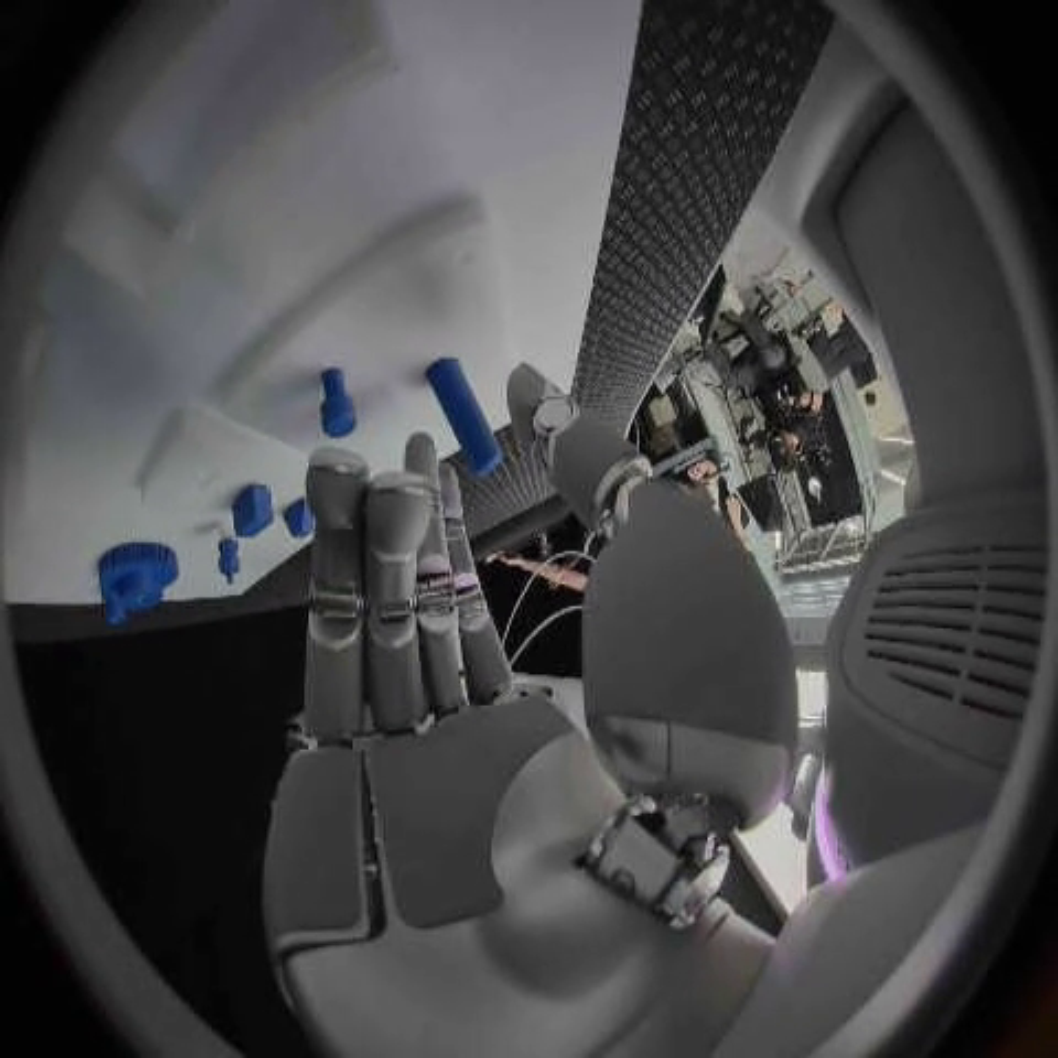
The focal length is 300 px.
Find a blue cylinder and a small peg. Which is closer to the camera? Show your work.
Blue cylinder: at (461, 415), depth ≈ 12.2 cm
Small peg: at (336, 402), depth ≈ 9.0 cm
Comparison: 9.0 < 12.2
Closer to the camera: small peg
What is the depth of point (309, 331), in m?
0.076
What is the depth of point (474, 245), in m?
0.083
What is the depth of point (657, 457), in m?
1.344
